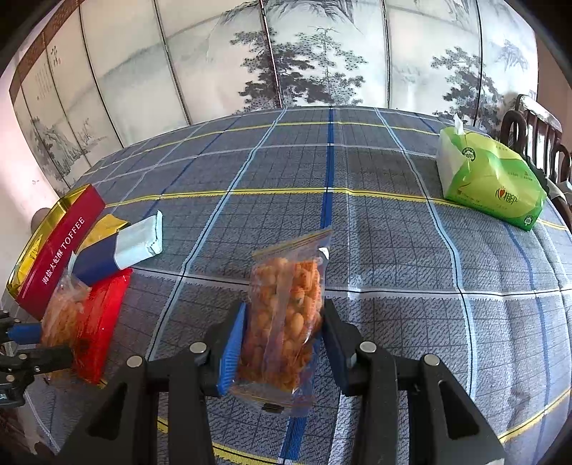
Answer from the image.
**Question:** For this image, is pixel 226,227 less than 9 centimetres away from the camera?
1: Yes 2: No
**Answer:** 2

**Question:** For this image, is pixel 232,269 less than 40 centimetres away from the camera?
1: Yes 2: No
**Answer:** 1

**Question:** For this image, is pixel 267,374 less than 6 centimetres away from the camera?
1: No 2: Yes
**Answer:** 1

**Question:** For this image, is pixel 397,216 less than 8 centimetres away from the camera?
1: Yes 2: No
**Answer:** 2

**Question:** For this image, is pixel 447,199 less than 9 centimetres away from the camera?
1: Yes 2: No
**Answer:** 2

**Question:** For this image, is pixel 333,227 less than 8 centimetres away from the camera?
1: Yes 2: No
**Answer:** 2

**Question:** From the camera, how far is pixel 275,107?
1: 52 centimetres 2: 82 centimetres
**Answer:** 2

